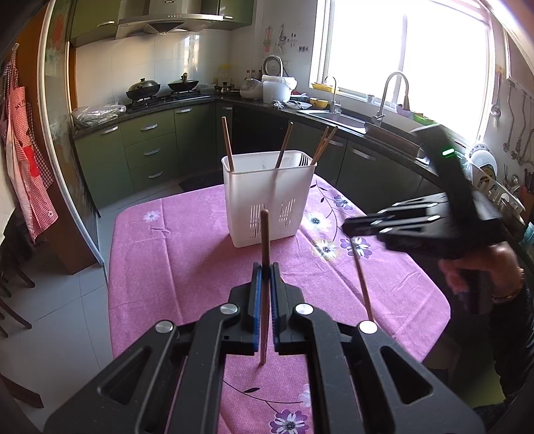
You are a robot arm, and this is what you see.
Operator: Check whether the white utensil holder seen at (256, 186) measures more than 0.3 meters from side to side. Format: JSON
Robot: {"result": false}
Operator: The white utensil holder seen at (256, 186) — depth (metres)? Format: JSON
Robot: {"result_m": 0.297}
